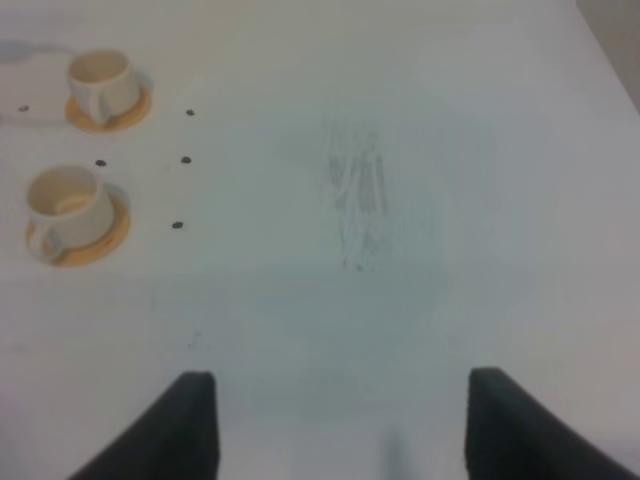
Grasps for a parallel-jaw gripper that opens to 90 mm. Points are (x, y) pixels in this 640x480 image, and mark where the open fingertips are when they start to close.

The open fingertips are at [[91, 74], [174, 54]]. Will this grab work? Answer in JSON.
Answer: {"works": false, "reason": "slips"}

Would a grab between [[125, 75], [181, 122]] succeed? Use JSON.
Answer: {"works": false, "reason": "finger_hits_object"}

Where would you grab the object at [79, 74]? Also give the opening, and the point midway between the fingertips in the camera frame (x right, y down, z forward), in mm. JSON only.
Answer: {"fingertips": [[62, 105], [151, 84]], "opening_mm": 78, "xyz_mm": [-185, -132, 537]}

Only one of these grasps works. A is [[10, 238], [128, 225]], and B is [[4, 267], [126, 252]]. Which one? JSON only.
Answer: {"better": "A", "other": "slips"}

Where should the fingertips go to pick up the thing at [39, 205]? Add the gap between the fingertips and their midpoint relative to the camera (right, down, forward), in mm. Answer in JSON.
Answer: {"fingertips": [[8, 228], [132, 211]], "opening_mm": 87, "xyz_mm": [-180, -18, 443]}

